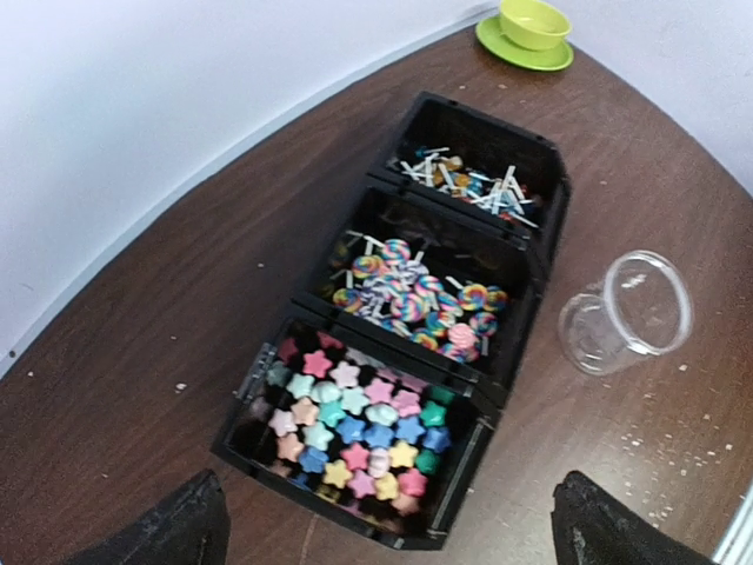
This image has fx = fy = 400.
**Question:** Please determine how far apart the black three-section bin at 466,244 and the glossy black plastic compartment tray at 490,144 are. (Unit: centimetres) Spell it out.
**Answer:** twelve centimetres

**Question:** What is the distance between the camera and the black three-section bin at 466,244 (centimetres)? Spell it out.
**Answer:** thirty-three centimetres

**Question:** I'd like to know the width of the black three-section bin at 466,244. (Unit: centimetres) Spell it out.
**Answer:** eighteen centimetres

